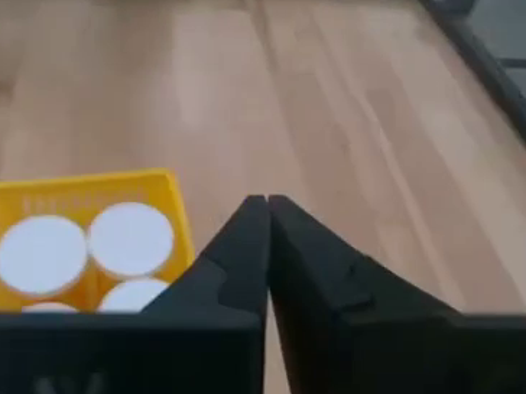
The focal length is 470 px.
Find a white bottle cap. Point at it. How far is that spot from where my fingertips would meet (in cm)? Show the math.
Where the fingertips would meet: at (261, 227), depth ≈ 10.9 cm
White bottle cap: at (129, 230), depth ≈ 25.1 cm
Forward = object depth - fingertip depth = 25.1 - 10.9 = 14.2 cm
Right of the fingertips ≈ -5.7 cm
Down from the fingertips ≈ 2.6 cm
Straight-line distance = √(forward² + right² + down²) = √(14.2² + (-5.7)² + 2.6²) = 15.5 cm
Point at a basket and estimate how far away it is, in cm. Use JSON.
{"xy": [75, 198], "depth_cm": 28.8}
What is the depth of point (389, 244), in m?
0.350
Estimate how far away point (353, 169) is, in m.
0.395
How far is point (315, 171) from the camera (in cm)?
38.9
